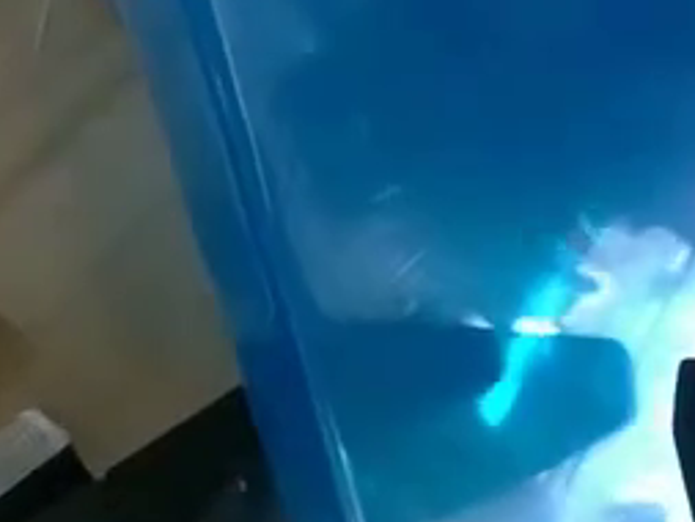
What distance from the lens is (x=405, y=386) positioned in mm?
96

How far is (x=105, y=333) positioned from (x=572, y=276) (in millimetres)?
56

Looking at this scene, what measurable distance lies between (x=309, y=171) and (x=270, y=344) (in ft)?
0.056

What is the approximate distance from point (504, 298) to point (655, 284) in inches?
1.22

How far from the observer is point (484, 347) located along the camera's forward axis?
10.3 centimetres

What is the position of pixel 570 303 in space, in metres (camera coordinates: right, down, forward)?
(0.028, 0.005, 0.112)

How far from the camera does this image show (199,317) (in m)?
0.106

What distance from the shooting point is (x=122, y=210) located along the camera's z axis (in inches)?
3.89

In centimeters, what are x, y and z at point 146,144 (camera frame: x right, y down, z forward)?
(-2.1, -1.3, 9.9)

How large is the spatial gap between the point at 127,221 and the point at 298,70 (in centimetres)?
2.9

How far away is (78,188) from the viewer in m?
0.096

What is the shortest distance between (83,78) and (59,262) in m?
0.019

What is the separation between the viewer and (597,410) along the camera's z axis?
4.64 inches

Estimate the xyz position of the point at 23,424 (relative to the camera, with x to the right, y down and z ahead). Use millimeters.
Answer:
(-33, 17, 96)

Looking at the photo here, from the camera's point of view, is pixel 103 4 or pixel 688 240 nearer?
pixel 103 4

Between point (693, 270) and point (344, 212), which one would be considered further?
point (693, 270)

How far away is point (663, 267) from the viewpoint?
12.3 centimetres

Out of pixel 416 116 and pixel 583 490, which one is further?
pixel 583 490

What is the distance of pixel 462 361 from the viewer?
0.101 m

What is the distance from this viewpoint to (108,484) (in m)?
0.075
